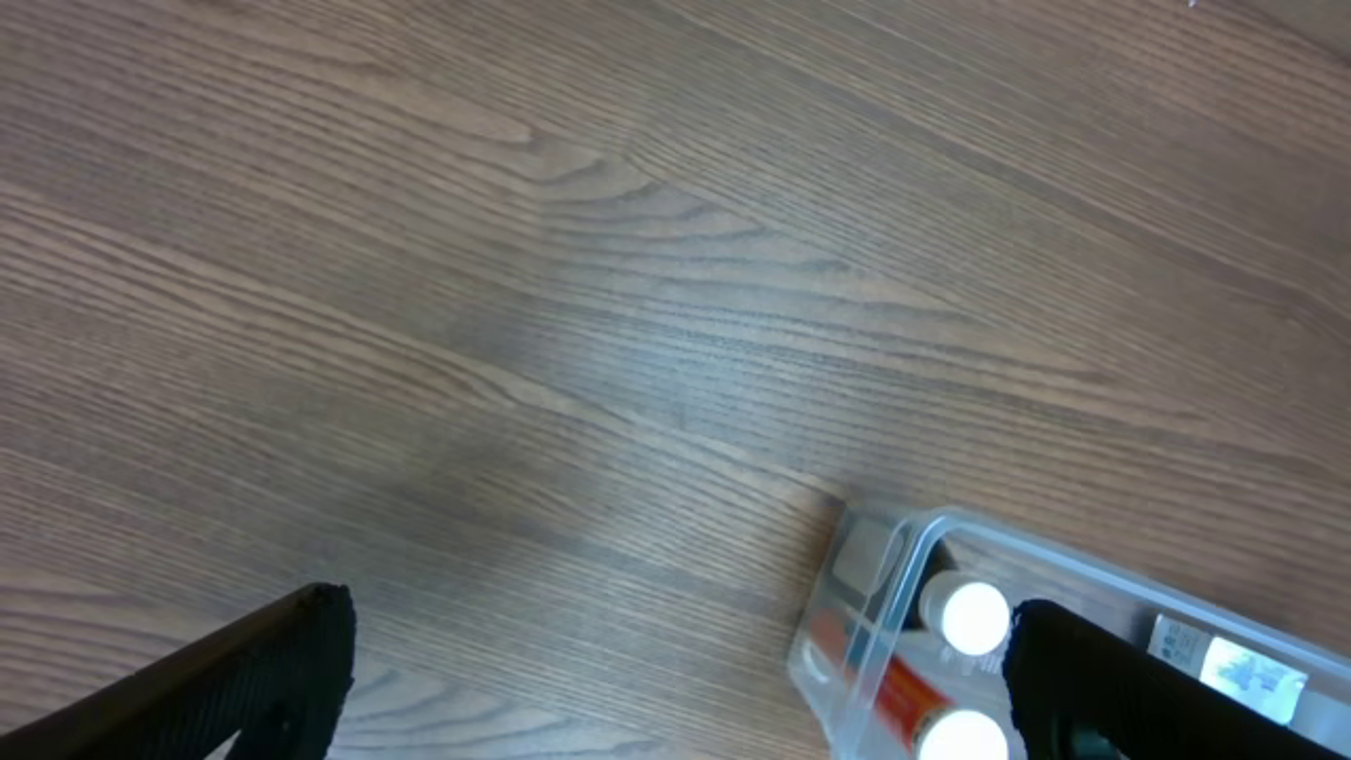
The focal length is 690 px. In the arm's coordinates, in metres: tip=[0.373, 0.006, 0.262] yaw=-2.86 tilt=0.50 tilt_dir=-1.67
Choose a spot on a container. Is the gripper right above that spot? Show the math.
Container: at (902, 552)
Where the gripper would land: (574, 448)
Gap right in the picture ~ 0.144 m
Gap up in the picture ~ -0.043 m
Picture right, in the arm's axes = (cos(yaw), sin(yaw)) = (cos(-2.86), sin(-2.86)) = (-0.961, -0.278)
Picture up, in the arm's axes = (-sin(yaw), cos(yaw)) = (0.278, -0.961)
Move = gap right * picture right + gap up * picture up = 0.144 * (-0.961, -0.278) + (-0.043) * (0.278, -0.961) = (-0.150, 0.001) m
Goal = tip + move = (0.373, 0.006) + (-0.150, 0.001) = (0.223, 0.007) m
Length of the move = sqrt((-0.150)**2 + 0.001**2) = 0.150 m
Lined up (within 0.02 m)? 0.150 >= 0.02, so no
